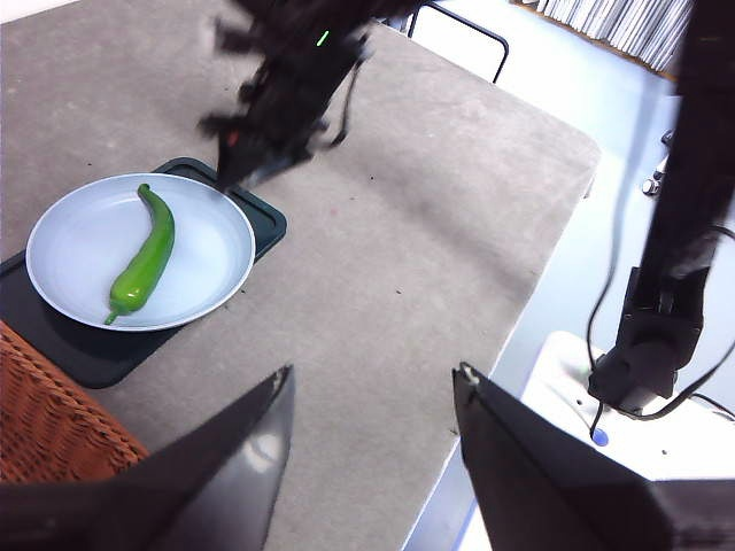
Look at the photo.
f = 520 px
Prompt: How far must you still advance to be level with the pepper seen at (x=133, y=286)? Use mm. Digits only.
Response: 324

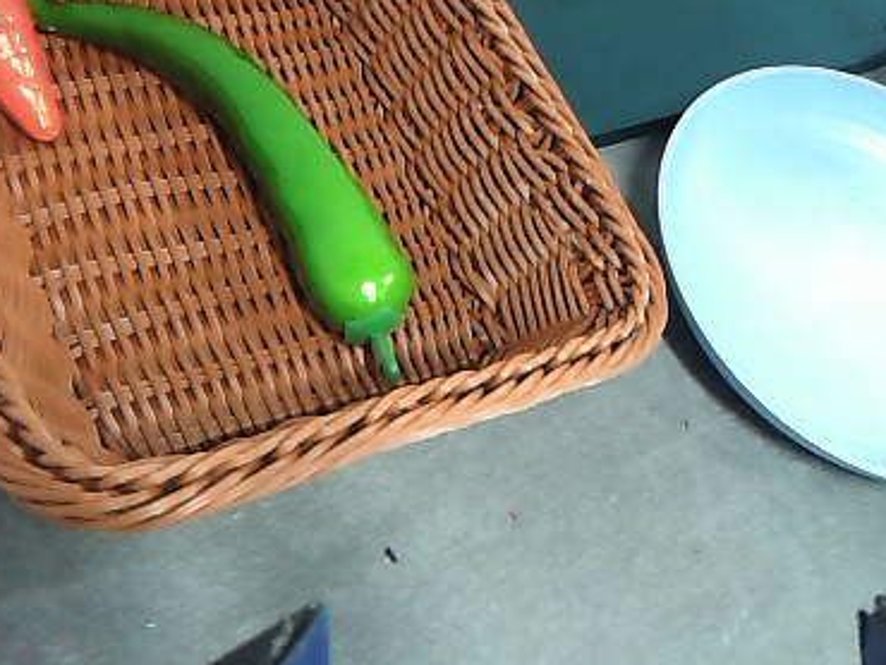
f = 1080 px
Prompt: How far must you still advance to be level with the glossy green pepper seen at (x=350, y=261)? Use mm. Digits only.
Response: 202

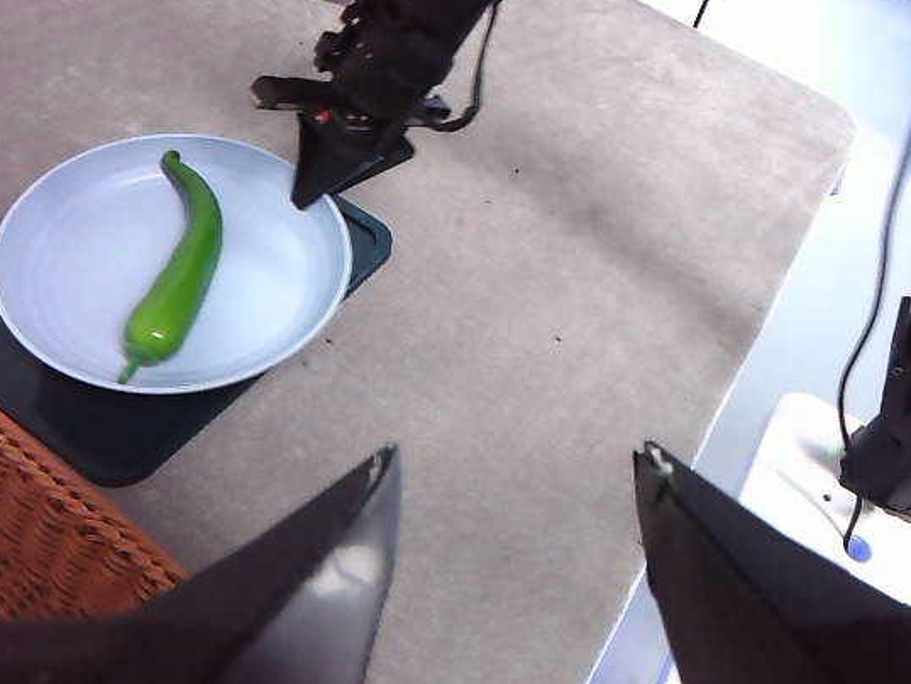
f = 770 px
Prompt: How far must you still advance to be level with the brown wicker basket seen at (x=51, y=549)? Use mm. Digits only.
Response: 201

